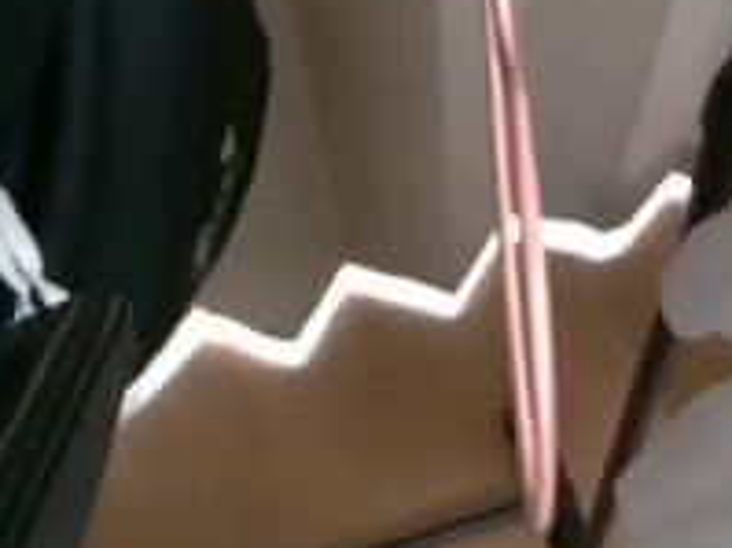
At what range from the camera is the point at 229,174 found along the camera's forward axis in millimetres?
688

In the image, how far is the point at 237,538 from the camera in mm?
1303

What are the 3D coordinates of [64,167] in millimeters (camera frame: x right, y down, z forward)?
(-124, -44, 520)

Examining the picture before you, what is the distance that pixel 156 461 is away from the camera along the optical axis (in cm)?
135.6

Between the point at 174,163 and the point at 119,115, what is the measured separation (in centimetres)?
6.0

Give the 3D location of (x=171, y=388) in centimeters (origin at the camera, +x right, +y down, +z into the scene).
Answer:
(-21.9, 13.1, 139.2)

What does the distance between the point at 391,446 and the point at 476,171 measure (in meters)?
0.33

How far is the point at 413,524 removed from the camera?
4.269ft

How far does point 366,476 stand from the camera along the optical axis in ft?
4.37

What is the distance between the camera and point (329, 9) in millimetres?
1019

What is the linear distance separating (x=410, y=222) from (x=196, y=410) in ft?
1.08

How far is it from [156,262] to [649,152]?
83.0 cm

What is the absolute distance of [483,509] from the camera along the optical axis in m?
1.29

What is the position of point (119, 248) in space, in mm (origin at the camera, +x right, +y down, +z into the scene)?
(-115, -12, 583)

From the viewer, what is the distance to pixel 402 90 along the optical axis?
3.687 feet

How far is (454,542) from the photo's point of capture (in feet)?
4.23
